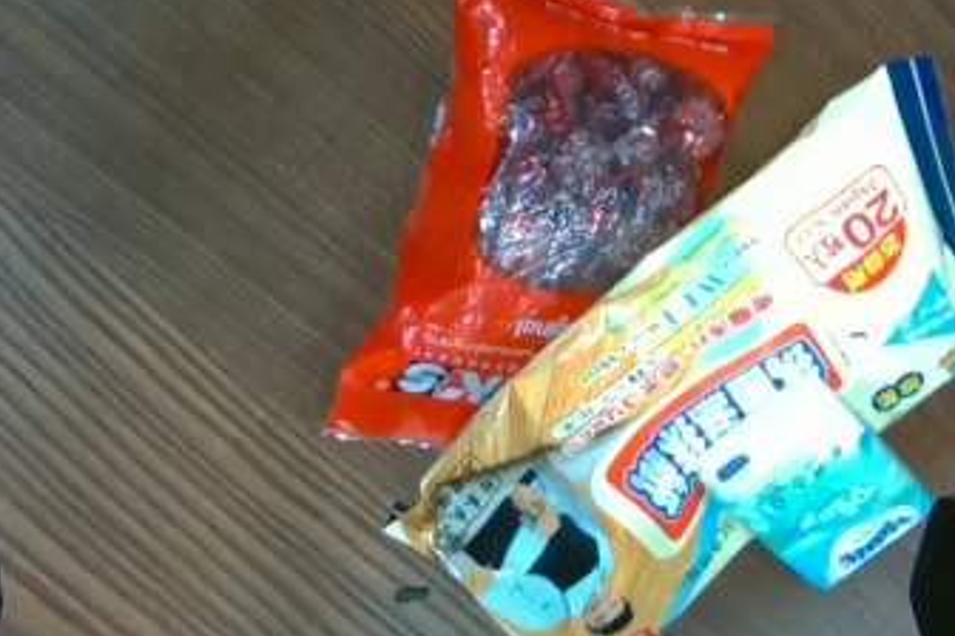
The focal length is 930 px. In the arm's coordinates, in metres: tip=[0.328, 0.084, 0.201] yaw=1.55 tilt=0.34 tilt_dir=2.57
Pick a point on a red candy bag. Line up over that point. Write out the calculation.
Red candy bag: at (598, 89)
Going straight down, the gripper lands at: (334, 219)
Gap right in the image ~ 0.077 m
Gap up in the image ~ 0.044 m
Image right, in the arm's axes = (cos(yaw), sin(yaw)) = (cos(1.55), sin(1.55)) = (0.021, 1.000)
Image up, in the arm's axes = (-sin(yaw), cos(yaw)) = (-1.000, 0.021)
Move = gap right * image right + gap up * image up = 0.077 * (0.021, 1.000) + 0.044 * (-1.000, 0.021) = (-0.042, 0.078) m
Goal = tip + move = (0.328, 0.084) + (-0.042, 0.078) = (0.286, 0.162) m
Distance to move = sqrt((-0.042)**2 + 0.078**2) = 0.089 m
Lined up before the move (within 0.02 m)? 0.089 >= 0.02, so no
